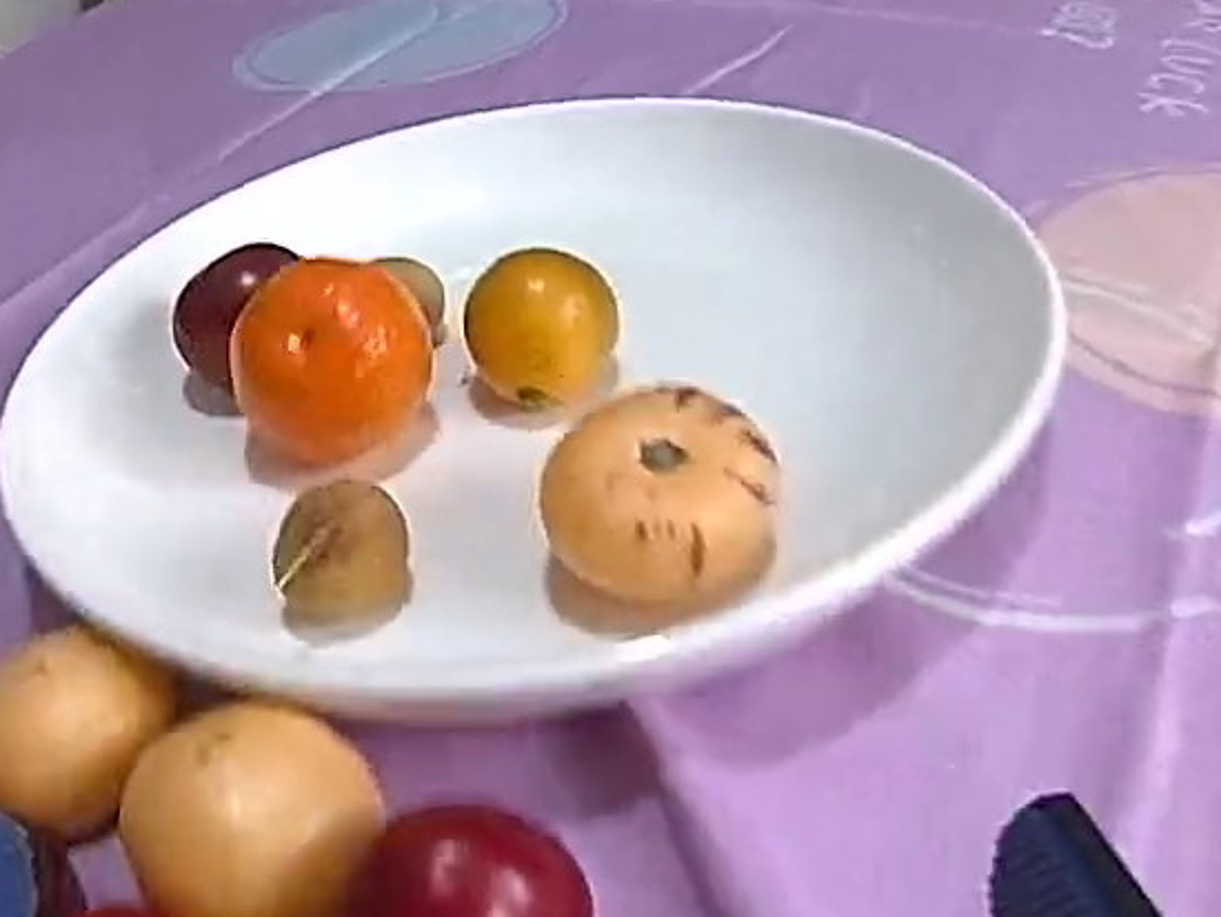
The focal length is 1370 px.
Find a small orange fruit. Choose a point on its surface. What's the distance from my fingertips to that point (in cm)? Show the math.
Where the fingertips would meet: pixel (517, 833), depth ≈ 12.9 cm
Small orange fruit: pixel (536, 327), depth ≈ 32.4 cm
Forward = object depth - fingertip depth = 32.4 - 12.9 = 19.5 cm
Right of the fingertips ≈ 0.6 cm
Down from the fingertips ≈ -6.7 cm
Total distance = sqrt(forward^2 + right^2 + down^2) = sqrt(19.5^2 + 0.6^2 + (-6.7)^2) = 20.6 cm
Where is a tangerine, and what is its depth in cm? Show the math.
Location: (331, 360)
Edges: (293, 265), (369, 456)
Span in pixels = sqrt((369 - 293)^2 + (456 - 265)^2) = 206 px
Physical span ≈ 5.0 cm
Depth = focal length * physical span / span in pixels = 1370 * 5.0 / 206 = 33.3 cm
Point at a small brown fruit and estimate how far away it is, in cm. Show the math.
Location: (342, 553)
Edges: (274, 565), (411, 550)
Span in pixels = sqrt((411 - 274)^2 + (565 - 550)^2) = 138 px
Physical span ≈ 2.8 cm
Depth = focal length * physical span / span in pixels = 1370 * 2.8 / 138 = 27.8 cm
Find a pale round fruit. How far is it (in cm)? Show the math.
Location: (658, 487)
Edges: (547, 541), (779, 464)
Span in pixels = sqrt((779 - 547)^2 + (541 - 464)^2) = 244 px
Physical span ≈ 4.7 cm
Depth = focal length * physical span / span in pixels = 1370 * 4.7 / 244 = 26.4 cm
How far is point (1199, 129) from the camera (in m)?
0.44
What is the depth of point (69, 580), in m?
0.26
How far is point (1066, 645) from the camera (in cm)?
25.7
